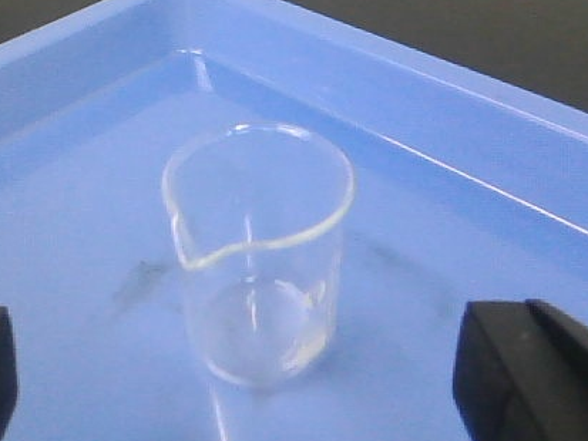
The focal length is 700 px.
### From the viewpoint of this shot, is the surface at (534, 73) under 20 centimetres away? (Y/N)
N

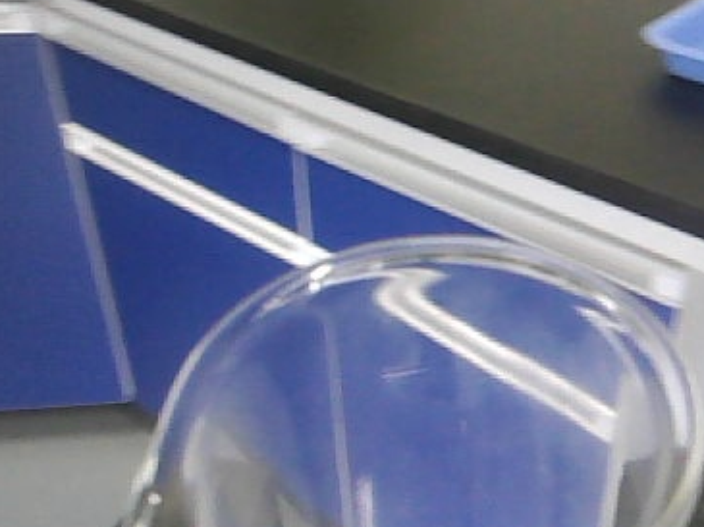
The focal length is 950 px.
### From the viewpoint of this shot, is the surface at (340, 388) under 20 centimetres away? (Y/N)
Y

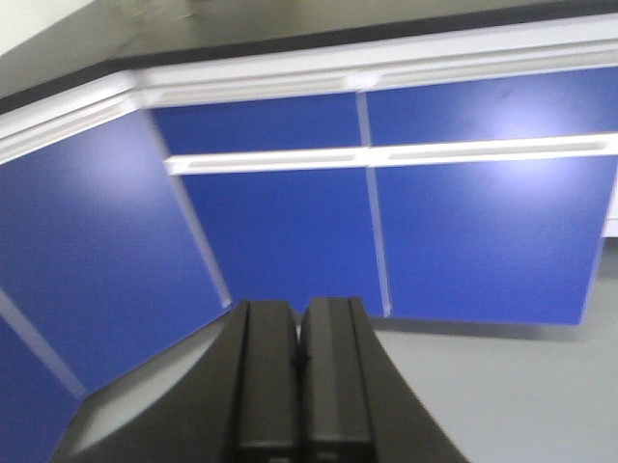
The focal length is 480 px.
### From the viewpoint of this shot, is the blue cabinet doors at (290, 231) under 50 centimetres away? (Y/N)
N

